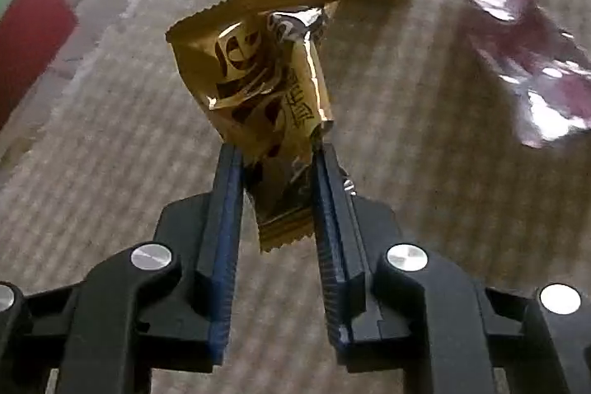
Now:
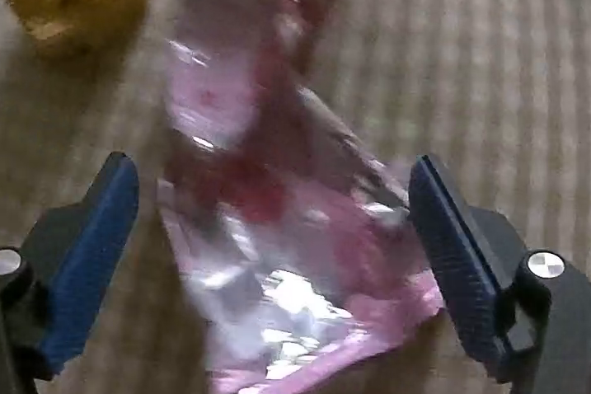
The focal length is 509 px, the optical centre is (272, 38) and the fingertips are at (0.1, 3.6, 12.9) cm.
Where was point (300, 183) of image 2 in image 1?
[540, 55]
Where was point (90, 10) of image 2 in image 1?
out of view
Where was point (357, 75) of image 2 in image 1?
[559, 10]
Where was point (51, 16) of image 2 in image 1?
out of view
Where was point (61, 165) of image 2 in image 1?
[369, 57]
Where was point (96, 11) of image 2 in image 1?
out of view
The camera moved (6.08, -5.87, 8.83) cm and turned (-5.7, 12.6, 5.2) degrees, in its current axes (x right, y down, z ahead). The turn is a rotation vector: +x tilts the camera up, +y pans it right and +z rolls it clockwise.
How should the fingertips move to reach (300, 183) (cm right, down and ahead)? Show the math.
In image 1: (540, 55)
Lens distortion: large, but it has little effect on this depth
Corrected for the turn = (540, 55) rotated by (5.7, -12.6, -5.2) degrees = (409, -13)
Shift in y = -13 - 183 = -196 px
Pixels from centre = -13 - 38 = -51 px
Depth = (focal length · move down - pixels from centre · move ahead) / shift = (509 · (-5.87) - (-51) · 8.83) / (-196) = (-2987.83 - (-450.33)) / (-196) = -2537.5 / (-196) = 12.9 cm
Right of the camera = (x - centre x) · depth / focal length = (300 - 272) · 12.9 / 509 = 0.7 cm
Down from the camera = (y - centre y) · depth / focal length = (183 - 38) · 12.9 / 509 = 3.7 cm
From the fingertips = (right, down, depth) - fingertips = (0.7, 3.7, 12.9) - (0.1, 3.6, 12.9) = (0.6, 0.1, 0.0) cm
Between the fingers? yes
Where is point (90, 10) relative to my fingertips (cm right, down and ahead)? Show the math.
In image 1: out of view, so can't triangulate
Depth ≈ 15.5 cm
Right of the camera ≈ -5.8 cm
Down from the camera ≈ -0.9 cm
From the fingertips = (right, down, depth) - fingertips = (-5.8, -0.9, 15.5) - (0.1, 3.6, 12.9) = (-5.9, -4.5, 2.6) cm
Between the fingers? no
